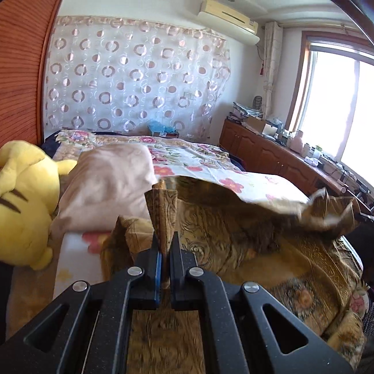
**Question:** how far apart the yellow plush toy at [18, 207] and the spot at [166, 242]
**Answer:** ~0.41 m

**Question:** nearer the camera? the spot at [127, 45] or the yellow plush toy at [18, 207]
**Answer:** the yellow plush toy at [18, 207]

**Question:** Depth estimate for the beige pillow at [110, 184], please.
**Answer:** ~0.27 m

**Question:** How do the spot at [253, 103] and the spot at [100, 65] compare, which is closer to the camera?
**Answer:** the spot at [100, 65]

**Question:** I want to know how far the spot at [265, 90] is from the camera.
**Answer:** ~1.89 m

**Question:** how far past the spot at [166, 242] is the spot at [225, 180], depth-wise
**Answer:** ~0.36 m

